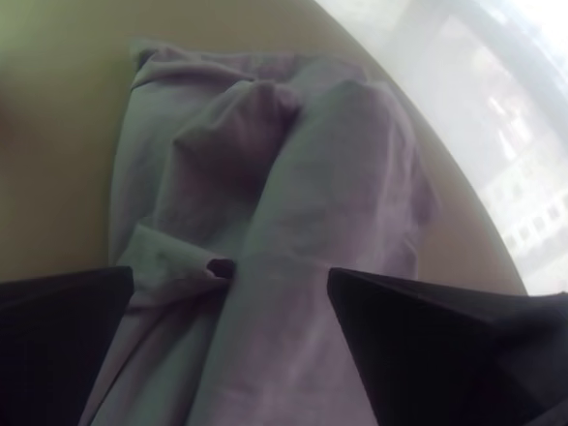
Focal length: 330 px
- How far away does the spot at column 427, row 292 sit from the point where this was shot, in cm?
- Its depth is about 7.0 cm.
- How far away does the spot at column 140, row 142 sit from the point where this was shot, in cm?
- Its depth is about 27.5 cm.
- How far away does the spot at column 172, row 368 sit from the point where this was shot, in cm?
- Its depth is about 20.0 cm.
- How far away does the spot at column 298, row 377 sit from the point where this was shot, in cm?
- Its depth is about 20.2 cm.
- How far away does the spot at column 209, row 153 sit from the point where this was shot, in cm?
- Its depth is about 23.5 cm.
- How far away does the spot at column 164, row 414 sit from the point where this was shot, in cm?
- Its depth is about 18.4 cm.
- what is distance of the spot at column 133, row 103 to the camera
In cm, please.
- I'd estimate 29.5 cm.
